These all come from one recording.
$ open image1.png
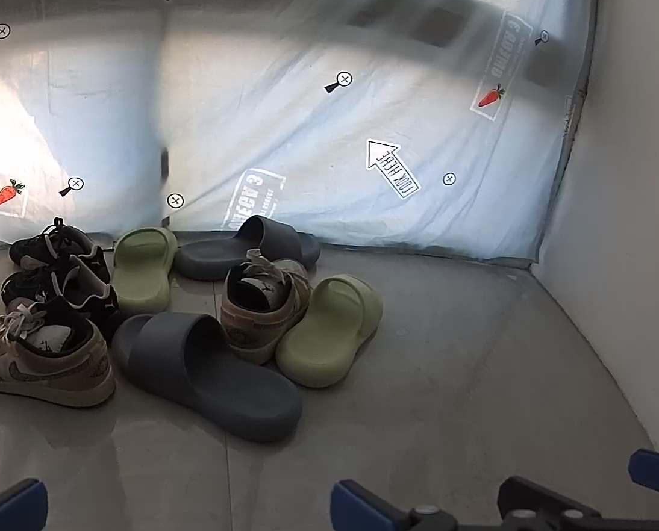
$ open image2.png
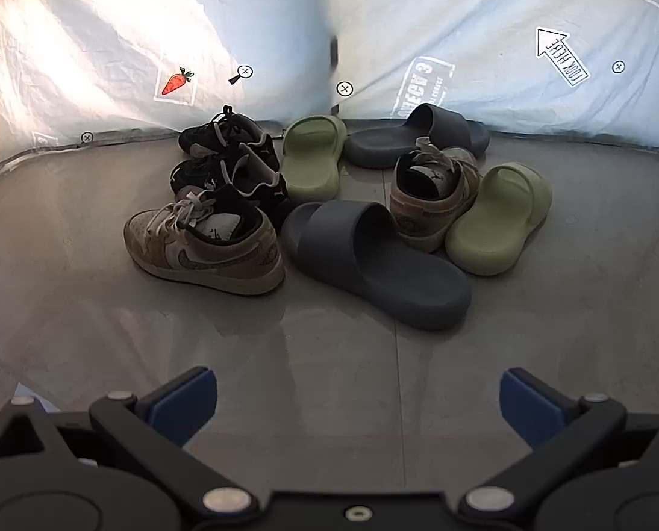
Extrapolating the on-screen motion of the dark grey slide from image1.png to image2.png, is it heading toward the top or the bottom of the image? The top
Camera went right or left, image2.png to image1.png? Right
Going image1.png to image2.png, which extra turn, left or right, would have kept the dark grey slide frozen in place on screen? Right
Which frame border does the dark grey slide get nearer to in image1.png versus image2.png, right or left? Left
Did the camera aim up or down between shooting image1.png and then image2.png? Down
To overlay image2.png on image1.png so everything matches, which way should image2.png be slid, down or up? Down
